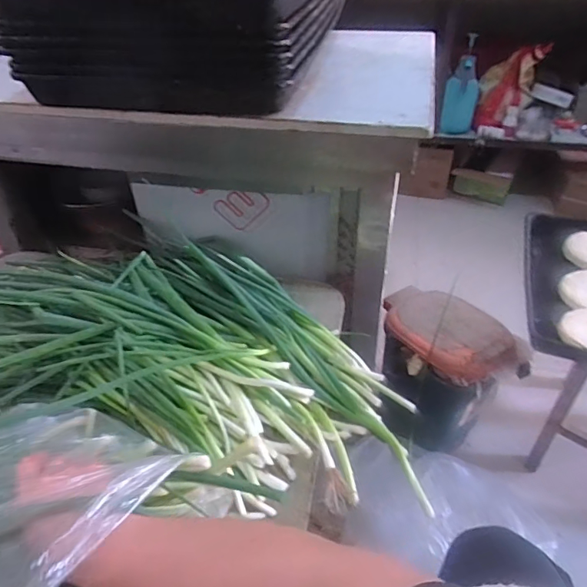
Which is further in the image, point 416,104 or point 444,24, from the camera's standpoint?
point 444,24

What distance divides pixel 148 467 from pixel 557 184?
4.555 feet

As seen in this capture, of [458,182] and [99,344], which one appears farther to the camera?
[458,182]

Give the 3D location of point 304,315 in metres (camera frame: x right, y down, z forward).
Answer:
(0.017, 0.033, 0.707)

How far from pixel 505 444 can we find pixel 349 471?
58.6 cm

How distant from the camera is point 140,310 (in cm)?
61.9

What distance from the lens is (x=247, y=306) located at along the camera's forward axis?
2.283ft

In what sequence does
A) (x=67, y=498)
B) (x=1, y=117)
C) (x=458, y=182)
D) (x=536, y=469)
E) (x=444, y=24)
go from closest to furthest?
(x=67, y=498), (x=1, y=117), (x=536, y=469), (x=444, y=24), (x=458, y=182)

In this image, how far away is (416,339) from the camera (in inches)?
33.62

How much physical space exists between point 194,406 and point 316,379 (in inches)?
6.36

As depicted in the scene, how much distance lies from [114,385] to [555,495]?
2.883ft

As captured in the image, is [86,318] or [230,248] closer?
[86,318]

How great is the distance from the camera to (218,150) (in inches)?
26.05

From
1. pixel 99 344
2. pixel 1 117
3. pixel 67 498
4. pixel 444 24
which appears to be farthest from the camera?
pixel 444 24

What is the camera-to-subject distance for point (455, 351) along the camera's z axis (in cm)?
81.1

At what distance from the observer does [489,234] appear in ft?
4.76

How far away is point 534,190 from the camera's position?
5.104 feet

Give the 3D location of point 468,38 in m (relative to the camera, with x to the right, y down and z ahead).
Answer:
(0.483, -0.705, 1.297)

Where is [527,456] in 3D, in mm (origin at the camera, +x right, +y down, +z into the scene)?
(473, 329, 951)

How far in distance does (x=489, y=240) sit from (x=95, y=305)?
1217mm

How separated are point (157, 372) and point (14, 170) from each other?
53.0cm

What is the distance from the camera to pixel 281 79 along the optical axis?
566 millimetres

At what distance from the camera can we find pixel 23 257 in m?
0.88
